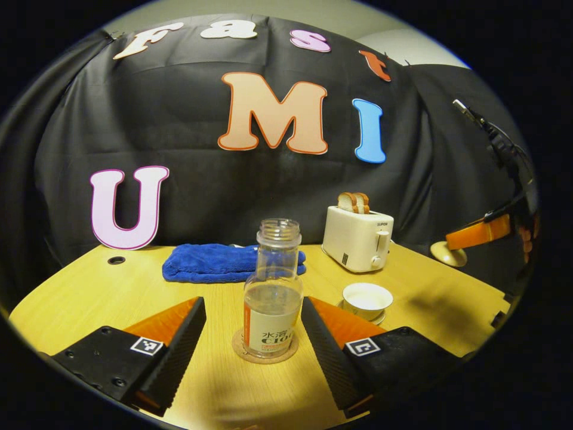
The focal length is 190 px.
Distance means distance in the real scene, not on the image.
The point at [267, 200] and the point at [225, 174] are 154 mm apart.
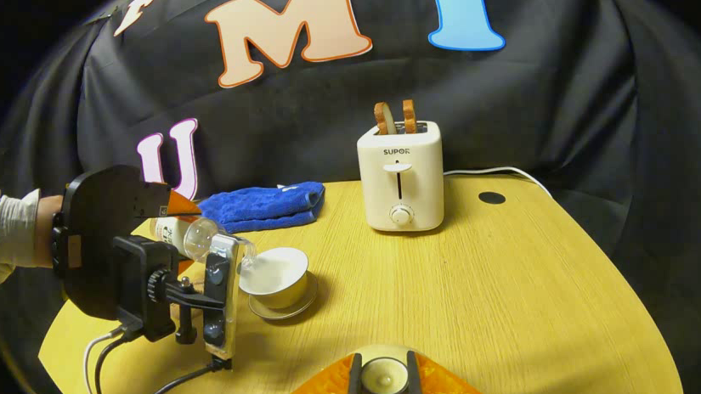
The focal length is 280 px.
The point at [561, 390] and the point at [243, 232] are 597 mm apart.
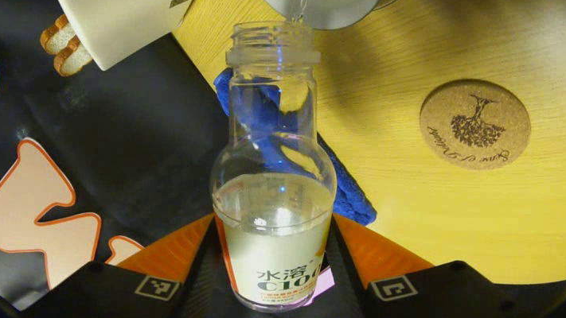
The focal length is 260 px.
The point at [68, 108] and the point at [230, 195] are 427 mm apart.
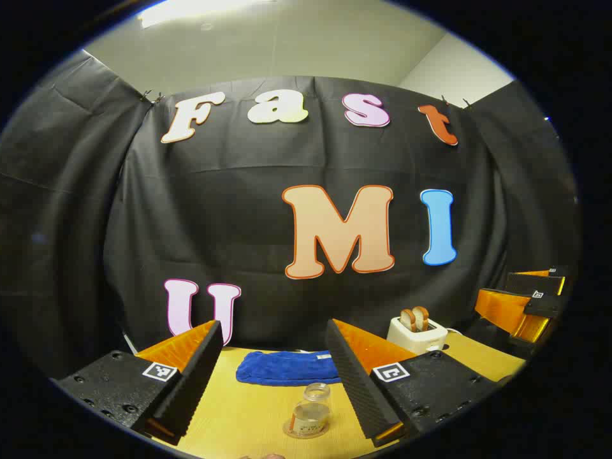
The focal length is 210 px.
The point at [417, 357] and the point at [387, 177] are 652 mm apart.
